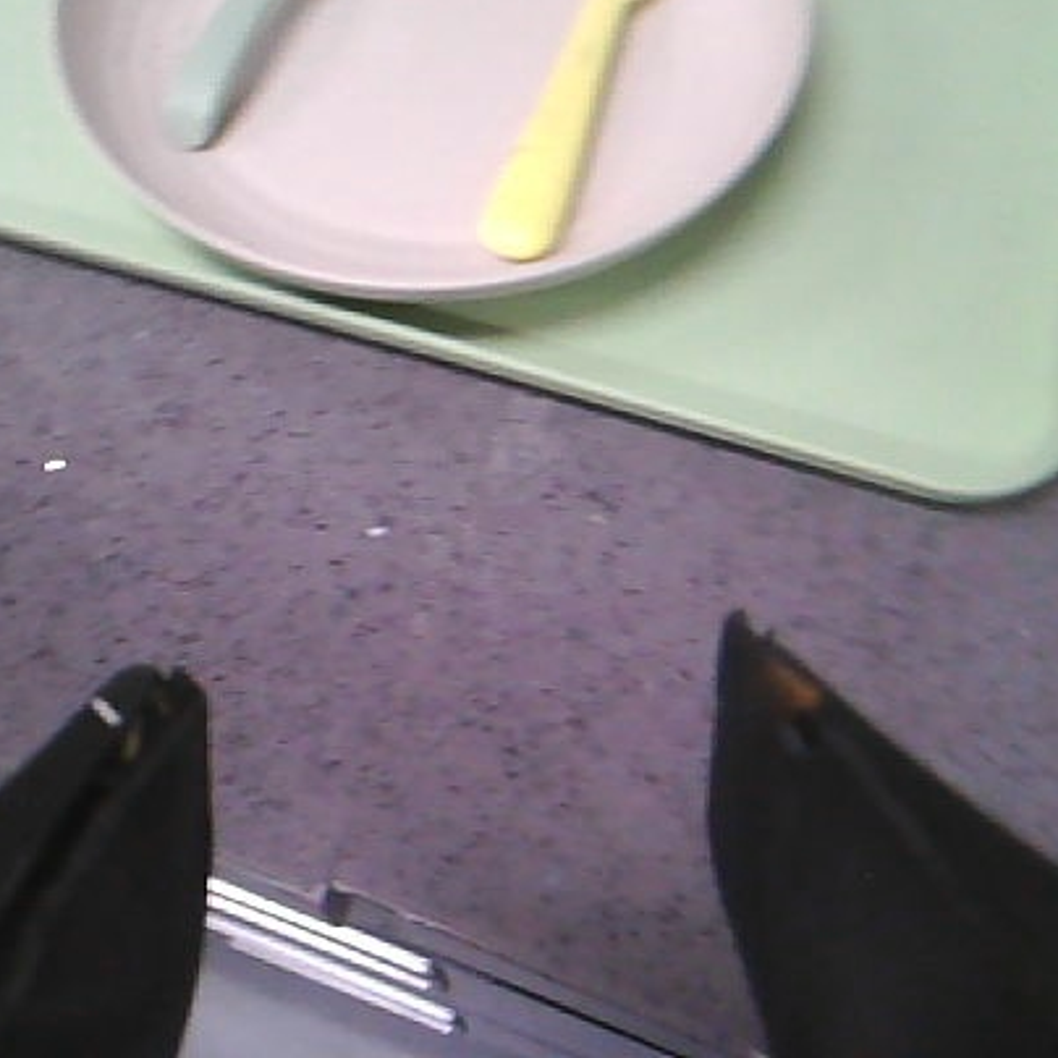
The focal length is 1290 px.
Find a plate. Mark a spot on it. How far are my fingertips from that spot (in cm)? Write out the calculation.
Where the fingertips would meet: pixel (459, 752), depth ≈ 11.7 cm
Plate: pixel (344, 182), depth ≈ 38.4 cm
Ahead = object depth − fingertip depth = 38.4 − 11.7 = 26.7 cm
Right of the fingertips ≈ -2.8 cm
Down from the fingertips ≈ -9.7 cm
Distance = √(ahead² + right² + down²) = √(26.7² + (-2.8)² + (-9.7)²) = 28.5 cm
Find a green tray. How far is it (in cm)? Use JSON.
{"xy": [881, 312], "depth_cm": 35.3}
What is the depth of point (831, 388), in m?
0.34
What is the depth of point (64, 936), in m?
0.08
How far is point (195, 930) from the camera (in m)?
0.11
